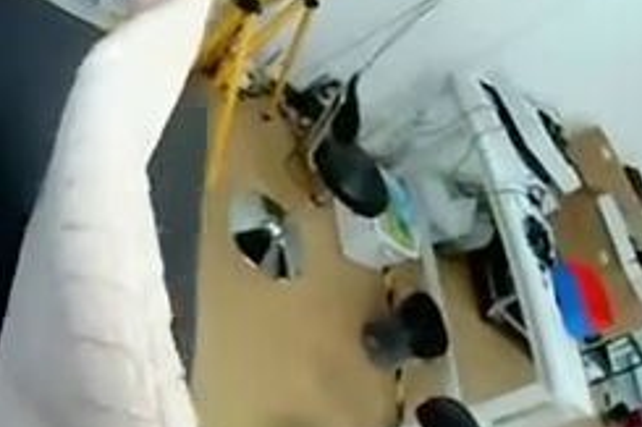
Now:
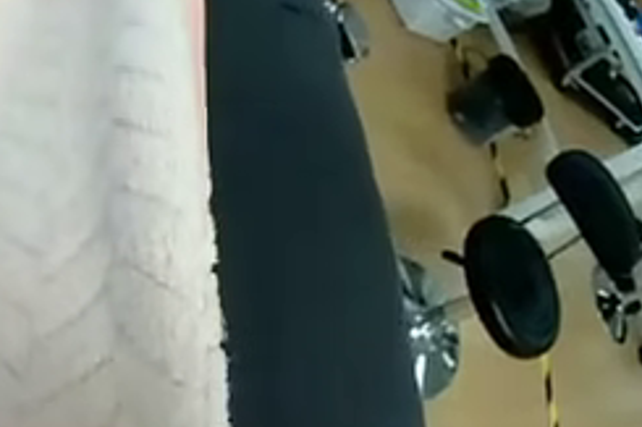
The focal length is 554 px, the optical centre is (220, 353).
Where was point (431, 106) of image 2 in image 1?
[346, 330]
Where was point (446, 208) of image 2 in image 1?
[334, 425]
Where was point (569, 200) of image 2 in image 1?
out of view
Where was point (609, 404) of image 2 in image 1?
out of view
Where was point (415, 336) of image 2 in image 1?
out of view
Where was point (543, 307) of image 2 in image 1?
out of view
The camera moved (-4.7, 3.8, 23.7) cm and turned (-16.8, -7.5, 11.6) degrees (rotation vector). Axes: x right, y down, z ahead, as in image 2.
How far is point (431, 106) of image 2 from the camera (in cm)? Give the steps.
In image 1: (346, 330)
Lens distortion: too large to triangulate
Depth ≈ 153.2 cm
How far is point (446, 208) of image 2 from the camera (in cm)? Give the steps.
In image 1: (334, 425)
Lens distortion: too large to triangulate
Depth ≈ 144.4 cm
